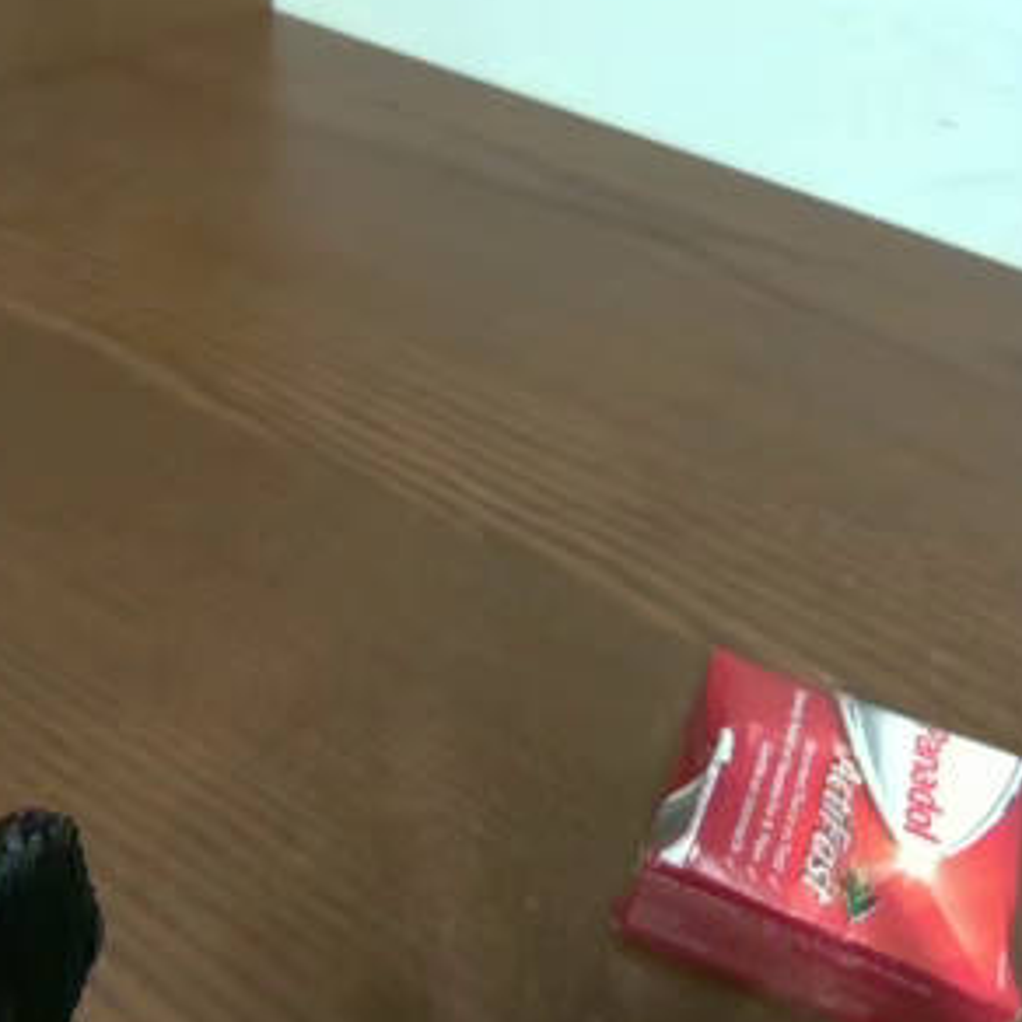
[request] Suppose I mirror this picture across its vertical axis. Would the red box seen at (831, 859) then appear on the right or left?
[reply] Left.
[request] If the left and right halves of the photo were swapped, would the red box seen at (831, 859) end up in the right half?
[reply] No.
